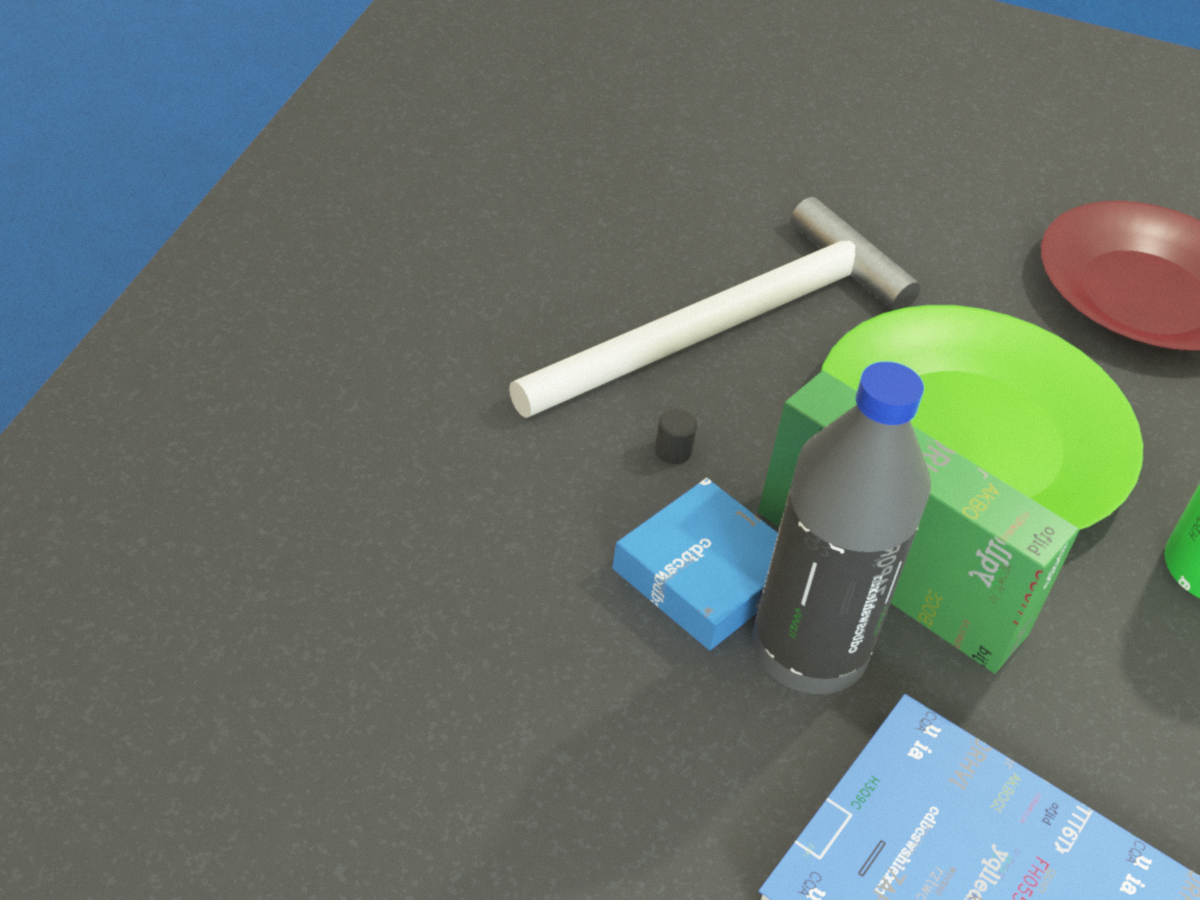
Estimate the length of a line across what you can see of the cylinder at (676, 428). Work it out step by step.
True size ≈ 3.4 cm
Edge pixels: (670, 462), (680, 409)
Apparent size = √((680 − 670)² + (462 − 409)²) = 54 px
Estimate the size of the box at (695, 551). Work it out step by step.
True size ≈ 8.1 cm
Edge pixels: (654, 516), (758, 604)
Apparent size = √((758 − 654)² + (604 − 516)²) = 136 px
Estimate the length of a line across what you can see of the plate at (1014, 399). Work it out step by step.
True size ≈ 19.9 cm
Edge pixels: (879, 316), (1138, 475)
Apparent size = √((1138 − 879)² + (475 − 316)²) = 304 px
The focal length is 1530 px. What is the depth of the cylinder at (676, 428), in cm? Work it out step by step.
Distance = focal length × true size / apparent size = 1530 × 3.4 / 54 = 96.3 cm
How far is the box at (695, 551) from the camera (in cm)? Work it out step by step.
Distance = focal length × true size / apparent size = 1530 × 8.1 / 136 = 91.1 cm
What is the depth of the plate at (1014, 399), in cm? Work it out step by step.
Distance = focal length × true size / apparent size = 1530 × 19.9 / 304 = 100.2 cm
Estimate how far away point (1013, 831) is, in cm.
77.4
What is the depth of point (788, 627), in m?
0.821
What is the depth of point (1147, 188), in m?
1.209
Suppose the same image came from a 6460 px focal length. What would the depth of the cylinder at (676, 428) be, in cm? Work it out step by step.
Distance = focal length × true size / apparent size = 6460 × 3.4 / 54 = 406.7 cm
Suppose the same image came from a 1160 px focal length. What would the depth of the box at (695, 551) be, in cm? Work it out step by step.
Distance = focal length × true size / apparent size = 1160 × 8.1 / 136 = 69.1 cm
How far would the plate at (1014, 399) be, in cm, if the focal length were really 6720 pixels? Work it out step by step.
Distance = focal length × true size / apparent size = 6720 × 19.9 / 304 = 439.9 cm
